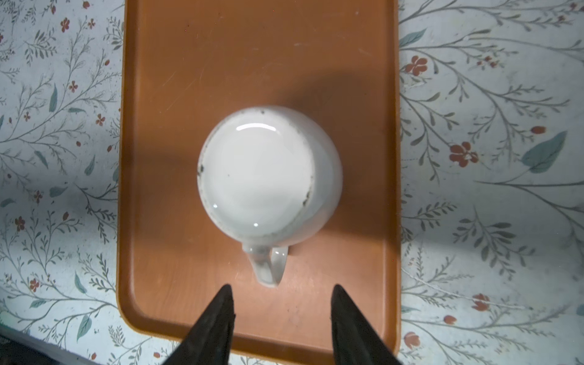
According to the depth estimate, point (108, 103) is 23.3 cm from the camera.
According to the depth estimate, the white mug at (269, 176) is 8.3 cm from the camera.
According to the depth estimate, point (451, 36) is 16.9 cm from the camera.
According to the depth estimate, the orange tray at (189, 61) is 20.8 cm from the camera.
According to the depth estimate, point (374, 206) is 17.4 cm from the camera.
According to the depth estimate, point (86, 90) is 23.9 cm from the camera.
